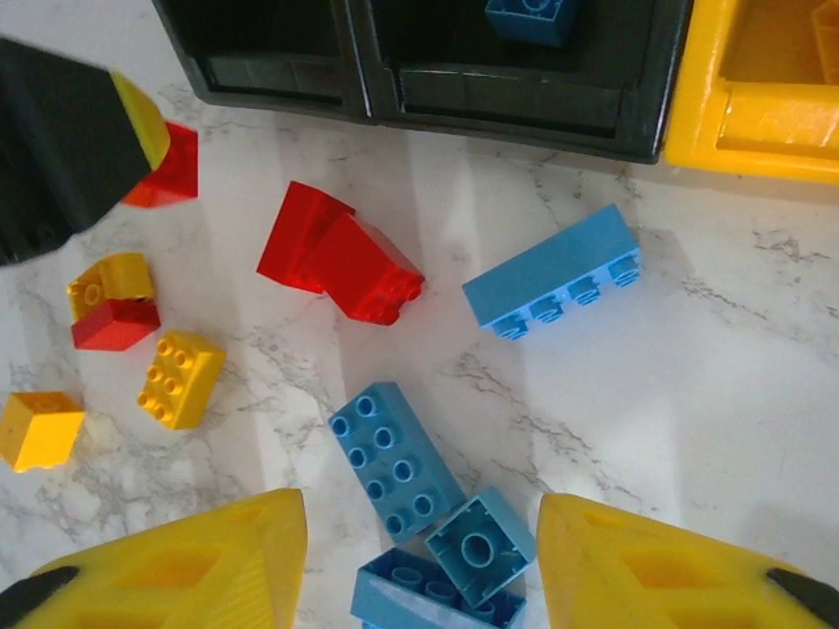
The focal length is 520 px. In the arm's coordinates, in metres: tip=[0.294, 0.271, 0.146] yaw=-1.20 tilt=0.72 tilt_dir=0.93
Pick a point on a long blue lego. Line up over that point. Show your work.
Long blue lego: pixel (543, 22)
Going straight down, the gripper lands at: (561, 454)
Offset right in the picture ≈ 0.007 m (as if seen from straight overhead; perspective puts the point's pixel left of the landing spot)
Offset up in the picture ≈ 0.173 m
Picture right, in the arm's axes = (cos(yaw), sin(yaw)) = (cos(-1.20), sin(-1.20)) = (0.362, -0.932)
Picture up, in the arm's axes = (-sin(yaw), cos(yaw)) = (0.932, 0.362)
Move = offset right * picture right + offset up * picture up = 0.007 * (0.362, -0.932) + 0.173 * (0.932, 0.362) = (0.164, 0.056) m
New position = tip + move = (0.294, 0.271) + (0.164, 0.056) = (0.458, 0.327) m
Length of the move = sqrt(0.164^2 + 0.056^2) = 0.173 m
Lined up to begin with (within 0.02 m)? 0.173 >= 0.02, so no
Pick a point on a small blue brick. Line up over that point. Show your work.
Small blue brick: pixel (485, 544)
Going straight down, the gripper lands at: (561, 454)
Offset right in the picture ≈ -0.027 m
Offset up in the picture ≈ -0.034 m
Picture right, in the arm's axes = (cos(yaw), sin(yaw)) = (cos(-1.20), sin(-1.20)) = (0.362, -0.932)
Picture up, in the arm's axes = (-sin(yaw), cos(yaw)) = (0.932, 0.362)
Move = offset right * picture right + offset up * picture up = -0.027 * (0.362, -0.932) + (-0.034) * (0.932, 0.362) = (-0.041, 0.013) m
New position = tip + move = (0.294, 0.271) + (-0.041, 0.013) = (0.253, 0.284) m
Length of the move = sqrt((-0.041)^2 + 0.013^2) = 0.043 m
Lined up to begin with (within 0.02 m)? 0.043 >= 0.02, so no
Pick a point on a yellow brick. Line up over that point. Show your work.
Yellow brick: pixel (181, 376)
Going straight down, the gripper lands at: (561, 454)
Offset right in the picture ≈ -0.196 m
Offset up in the picture ≈ 0.036 m
Picture right, in the arm's axes = (cos(yaw), sin(yaw)) = (cos(-1.20), sin(-1.20)) = (0.362, -0.932)
Picture up, in the arm's axes = (-sin(yaw), cos(yaw)) = (0.932, 0.362)
Move = offset right * picture right + offset up * picture up = -0.196 * (0.362, -0.932) + 0.036 * (0.932, 0.362) = (-0.037, 0.196) m
New position = tip + move = (0.294, 0.271) + (-0.037, 0.196) = (0.257, 0.467) m
Length of the move = sqrt((-0.037)^2 + 0.196^2) = 0.199 m
Lined up to begin with (within 0.02 m)? 0.199 >= 0.02, so no
